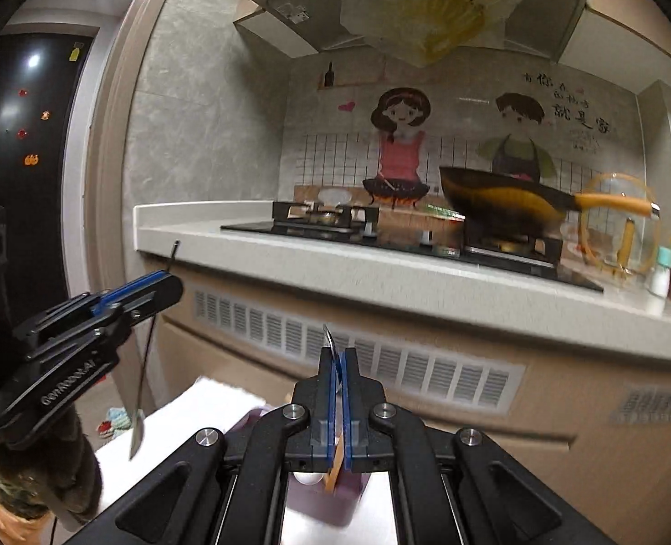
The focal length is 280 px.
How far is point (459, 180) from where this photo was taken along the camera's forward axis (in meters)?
0.479

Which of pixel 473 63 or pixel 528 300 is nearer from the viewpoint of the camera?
pixel 528 300

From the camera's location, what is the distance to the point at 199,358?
55.7 cm

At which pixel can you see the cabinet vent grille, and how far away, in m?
[389,366], 0.364 m

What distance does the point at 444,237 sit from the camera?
0.815 m

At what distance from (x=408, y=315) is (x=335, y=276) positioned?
104 mm

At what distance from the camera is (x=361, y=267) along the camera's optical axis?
0.329m

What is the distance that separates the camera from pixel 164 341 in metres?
0.621

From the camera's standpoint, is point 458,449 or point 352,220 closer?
point 458,449

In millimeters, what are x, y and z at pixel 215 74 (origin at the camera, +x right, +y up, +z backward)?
(-356, 594, -626)

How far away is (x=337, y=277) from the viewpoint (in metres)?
0.345

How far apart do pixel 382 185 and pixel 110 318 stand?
882mm

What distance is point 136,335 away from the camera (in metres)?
0.576

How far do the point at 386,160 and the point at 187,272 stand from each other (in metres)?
0.687

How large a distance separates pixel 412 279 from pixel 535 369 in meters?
0.207

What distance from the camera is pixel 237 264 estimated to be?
0.412 m

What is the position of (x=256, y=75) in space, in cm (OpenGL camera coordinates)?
(-27.5, 68.9, -77.6)
